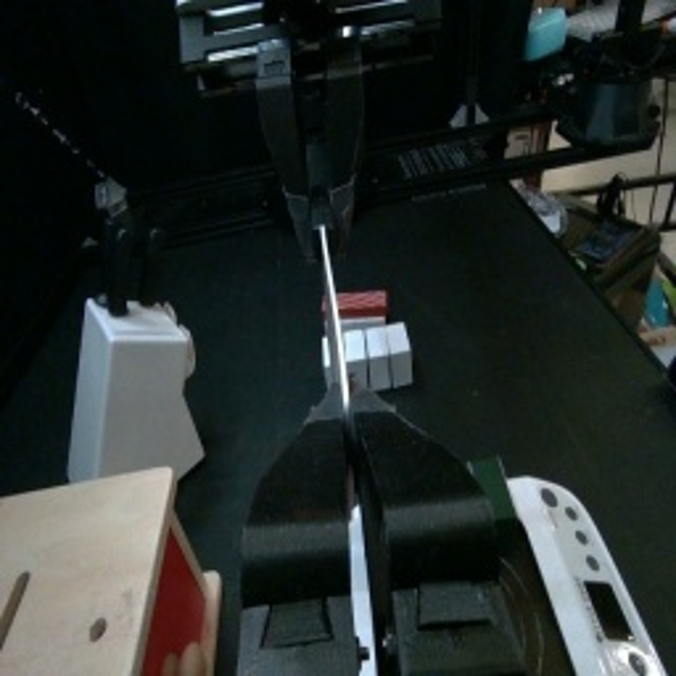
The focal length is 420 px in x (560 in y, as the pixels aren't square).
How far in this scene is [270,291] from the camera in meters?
0.569

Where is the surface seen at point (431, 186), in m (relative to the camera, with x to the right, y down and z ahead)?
(0.156, -0.197, 0.699)

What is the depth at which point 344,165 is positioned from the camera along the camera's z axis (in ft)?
0.663

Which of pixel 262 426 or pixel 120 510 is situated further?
pixel 262 426

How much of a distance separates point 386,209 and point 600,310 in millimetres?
328

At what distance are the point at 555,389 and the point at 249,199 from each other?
1.810 ft

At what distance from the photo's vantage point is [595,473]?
344mm

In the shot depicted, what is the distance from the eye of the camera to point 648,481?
1.099 feet

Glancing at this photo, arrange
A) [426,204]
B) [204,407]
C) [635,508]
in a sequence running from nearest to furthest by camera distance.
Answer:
1. [635,508]
2. [204,407]
3. [426,204]

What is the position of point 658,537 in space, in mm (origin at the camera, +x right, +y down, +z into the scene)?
(240, 110, 307)

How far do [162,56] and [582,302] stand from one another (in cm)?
74.6

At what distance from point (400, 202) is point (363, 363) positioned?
337 mm

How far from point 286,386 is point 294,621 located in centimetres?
38.2

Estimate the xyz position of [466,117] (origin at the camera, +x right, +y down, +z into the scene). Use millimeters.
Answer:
(251, -332, 814)

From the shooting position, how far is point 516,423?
0.385m

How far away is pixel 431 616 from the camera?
74 millimetres

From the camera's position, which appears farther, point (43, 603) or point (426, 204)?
point (426, 204)

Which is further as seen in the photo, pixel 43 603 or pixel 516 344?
pixel 516 344

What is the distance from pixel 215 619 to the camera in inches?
11.54

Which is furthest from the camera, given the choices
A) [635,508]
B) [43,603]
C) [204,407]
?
[204,407]

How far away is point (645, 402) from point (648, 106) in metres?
0.489

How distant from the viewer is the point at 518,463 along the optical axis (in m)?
0.360

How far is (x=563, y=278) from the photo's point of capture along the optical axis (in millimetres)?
510
